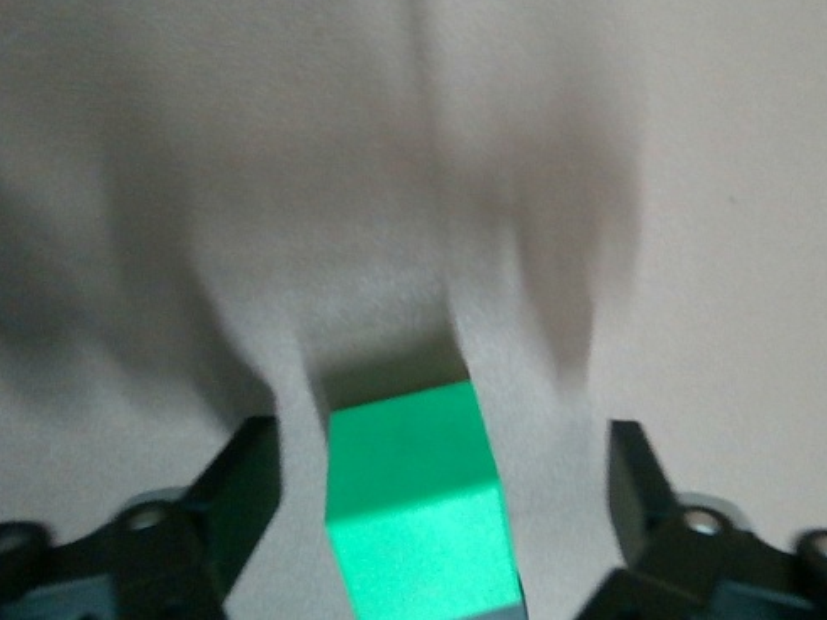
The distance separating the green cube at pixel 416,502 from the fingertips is 4.1 cm.
